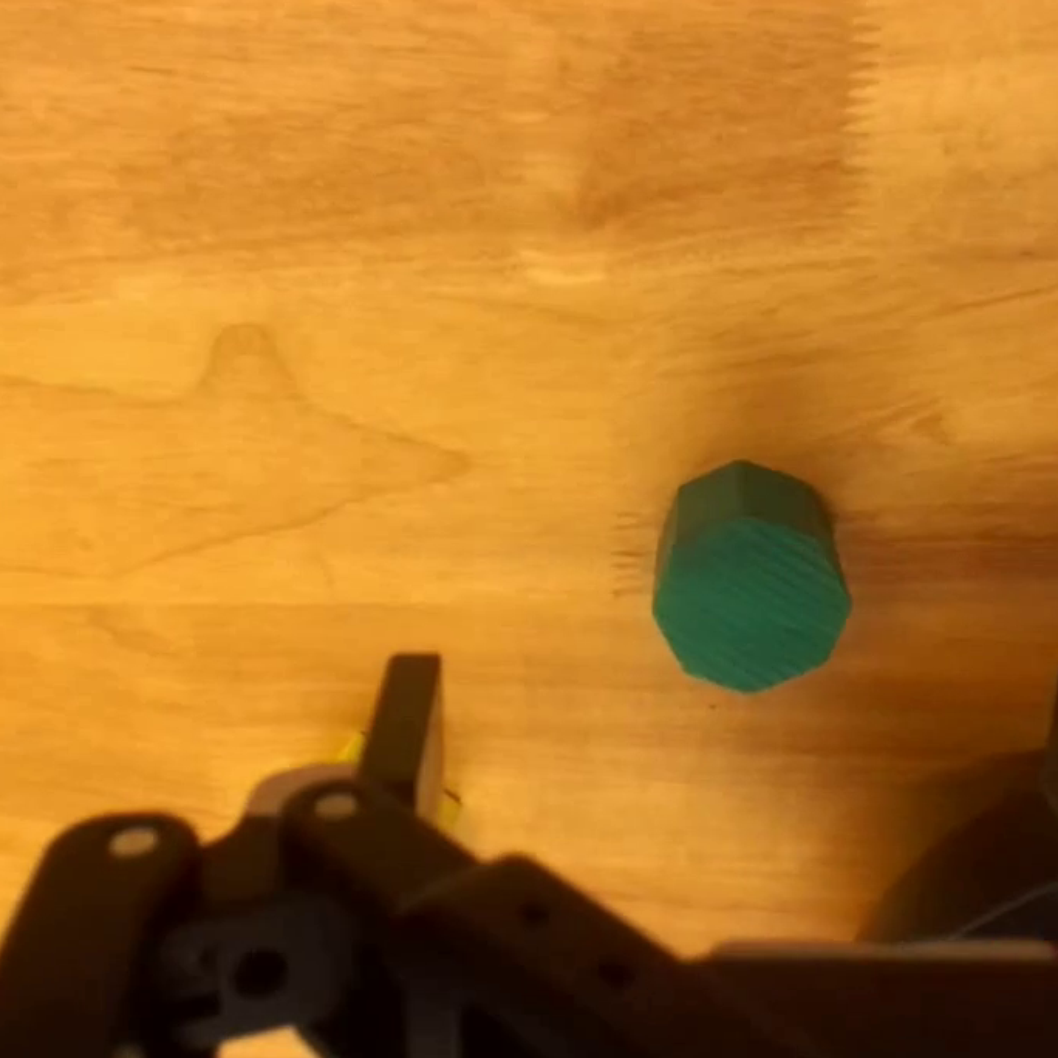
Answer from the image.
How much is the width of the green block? Somewhere near 37 mm.
